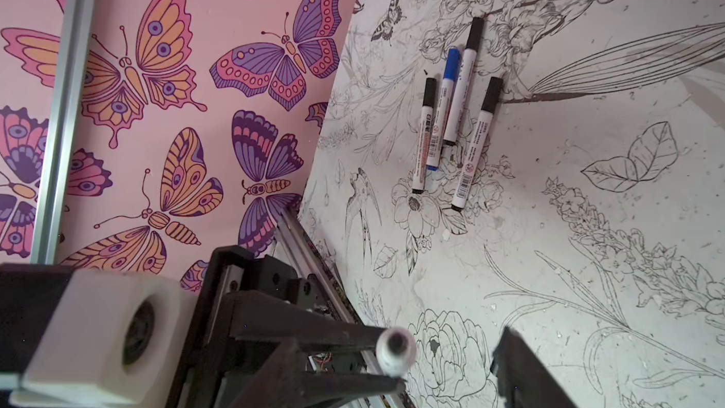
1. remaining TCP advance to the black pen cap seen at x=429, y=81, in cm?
36.8 centimetres
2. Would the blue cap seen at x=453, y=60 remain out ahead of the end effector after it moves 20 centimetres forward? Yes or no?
yes
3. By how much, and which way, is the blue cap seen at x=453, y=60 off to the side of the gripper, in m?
right 0.070 metres
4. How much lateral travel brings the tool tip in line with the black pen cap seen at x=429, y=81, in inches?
right 1.7 inches
